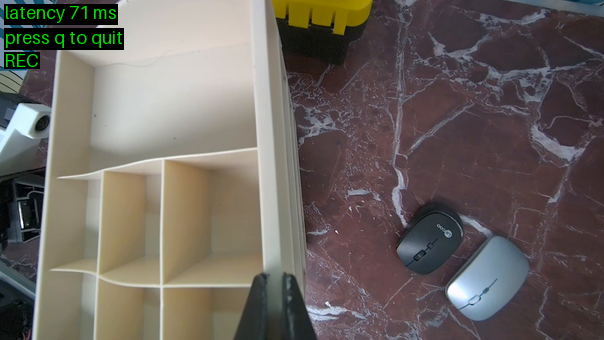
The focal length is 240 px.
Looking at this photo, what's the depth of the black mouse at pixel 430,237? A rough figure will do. roughly 324 mm
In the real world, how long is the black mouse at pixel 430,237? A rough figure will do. roughly 99 mm
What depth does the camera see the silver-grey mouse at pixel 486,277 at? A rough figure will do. roughly 312 mm
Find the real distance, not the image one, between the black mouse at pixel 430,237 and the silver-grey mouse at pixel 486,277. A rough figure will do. roughly 80 mm
